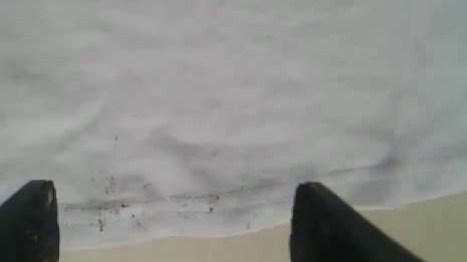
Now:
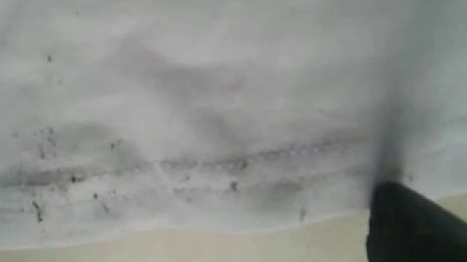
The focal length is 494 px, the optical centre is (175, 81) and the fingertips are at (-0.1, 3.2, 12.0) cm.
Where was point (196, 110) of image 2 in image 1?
[192, 167]
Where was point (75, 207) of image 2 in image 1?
[122, 222]
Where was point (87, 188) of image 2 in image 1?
[130, 210]
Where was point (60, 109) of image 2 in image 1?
[118, 166]
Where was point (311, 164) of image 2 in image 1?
[252, 198]
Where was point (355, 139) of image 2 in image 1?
[277, 183]
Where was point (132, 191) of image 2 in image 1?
[153, 212]
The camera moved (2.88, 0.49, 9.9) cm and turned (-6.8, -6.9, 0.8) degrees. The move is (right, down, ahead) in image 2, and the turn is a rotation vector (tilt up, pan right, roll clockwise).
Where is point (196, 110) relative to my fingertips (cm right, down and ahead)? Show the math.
Same point in image 1: (192, 167)
Lens distortion: small
With the camera's turn undone = (192, 167) rotated by (6.8, 6.9, -0.8) degrees = (252, 107)
Shift in x = 252 − 196 = 56 px
Pixels from centre = 252 − 175 = 77 px
Depth = (focal length × move right − pixels from centre × move ahead) / shift = (494 × 2.88 − 77 × 9.9) / 56 = (1422.72 − 762.3) / 56 = 660.42 / 56 = 11.8 cm
Right of the camera = (x − centre x) × depth / focal length = (196 − 175) × 11.8 / 494 = 0.5 cm
Down from the camera = (y − centre y) × depth / focal length = (110 − 81) × 11.8 / 494 = 0.7 cm
Offset = (right, down, depth) − fingertips = (0.5, 0.7, 11.8) − (-0.1, 3.2, 12.0) = (0.6, -2.5, -0.2) cm
Between the fingers? no
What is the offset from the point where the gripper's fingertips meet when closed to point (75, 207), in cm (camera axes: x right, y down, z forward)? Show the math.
Same point in image 1: (122, 222)
Lens distortion: small
With the camera's turn undone = (122, 222) rotated by (6.8, 6.9, -0.8) degrees = (184, 160)
Shift in x = 184 − 75 = 109 px
Pixels from centre = 184 − 175 = 9 px
Depth = (focal length × move right − pixels from centre × move ahead) / shift = (494 × 2.88 − 9 × 9.9) / 109 = (1422.72 − 89.1) / 109 = 1333.62 / 109 = 12.2 cm
Right of the camera = (x − centre x) × depth / focal length = (75 − 175) × 12.2 / 494 = -2.5 cm
Down from the camera = (y − centre y) × depth / focal length = (207 − 81) × 12.2 / 494 = 3.1 cm
Offset = (right, down, depth) − fingertips = (-2.5, 3.1, 12.2) − (-0.1, 3.2, 12.0) = (-2.4, -0.1, 0.2) cm
Between the fingers? maybe
